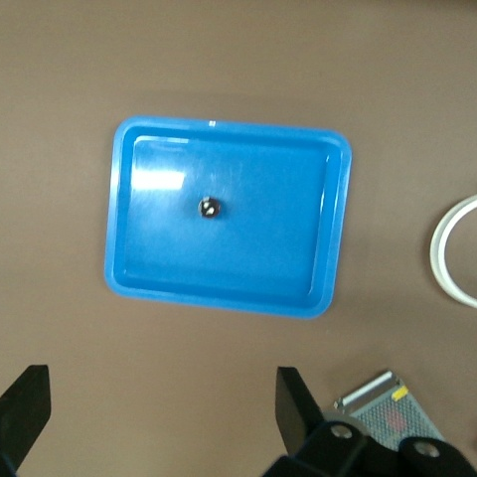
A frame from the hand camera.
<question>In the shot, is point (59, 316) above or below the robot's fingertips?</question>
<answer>Above.</answer>
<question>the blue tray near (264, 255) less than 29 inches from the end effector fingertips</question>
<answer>Yes.</answer>
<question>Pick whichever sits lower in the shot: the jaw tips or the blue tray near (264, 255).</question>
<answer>The jaw tips.</answer>
